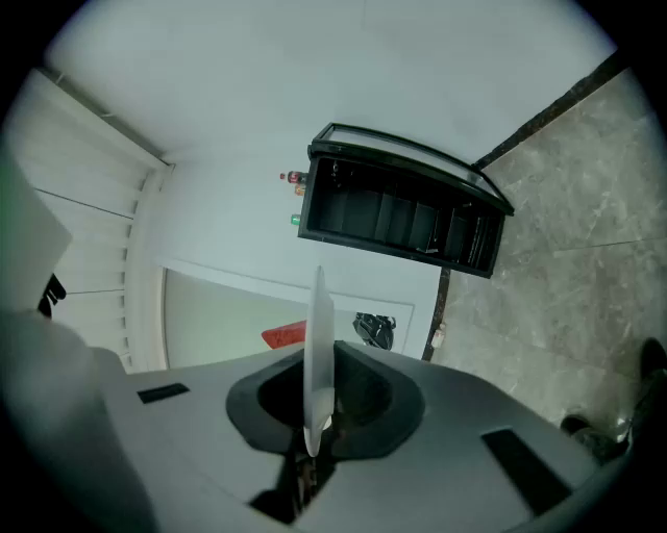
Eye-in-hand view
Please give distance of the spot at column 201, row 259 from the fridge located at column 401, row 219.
1479 mm.

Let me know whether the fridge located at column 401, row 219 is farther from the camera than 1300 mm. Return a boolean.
False

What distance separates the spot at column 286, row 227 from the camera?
994 mm.

